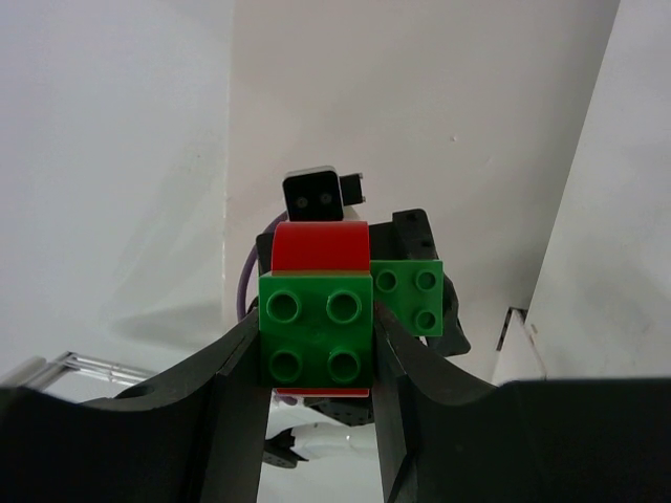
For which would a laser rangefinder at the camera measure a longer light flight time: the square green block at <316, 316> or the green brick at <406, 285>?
The green brick.
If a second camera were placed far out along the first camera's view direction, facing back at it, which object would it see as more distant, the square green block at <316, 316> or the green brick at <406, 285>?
The square green block.
